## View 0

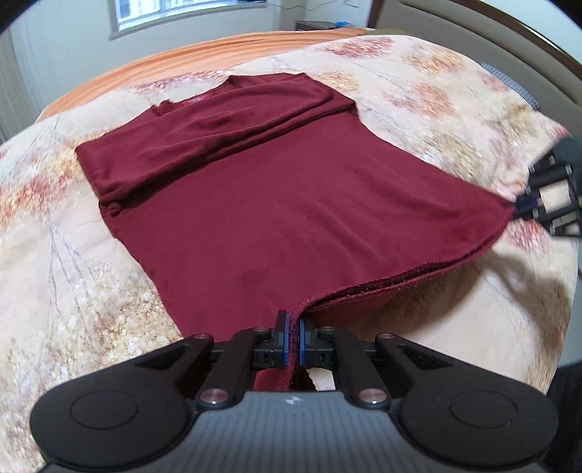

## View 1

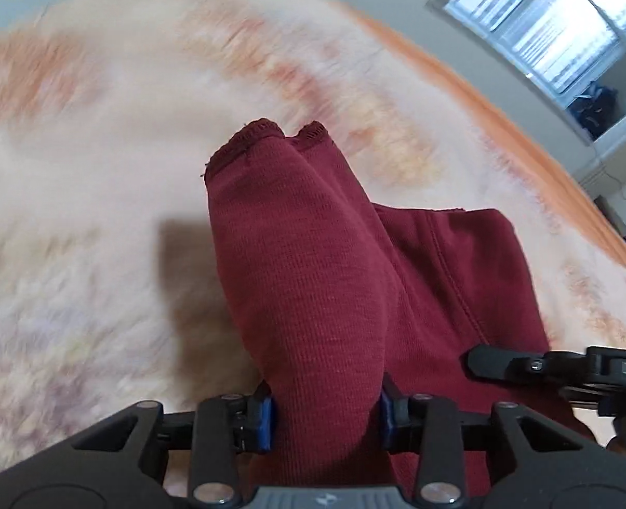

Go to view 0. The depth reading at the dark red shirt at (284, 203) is 30.1 centimetres.
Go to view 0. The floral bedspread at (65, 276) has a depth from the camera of 21.9 centimetres.
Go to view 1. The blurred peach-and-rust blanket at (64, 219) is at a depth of 18.5 centimetres.
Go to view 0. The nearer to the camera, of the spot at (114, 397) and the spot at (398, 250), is the spot at (114, 397).
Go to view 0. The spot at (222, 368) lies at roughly 6.9 centimetres from the camera.
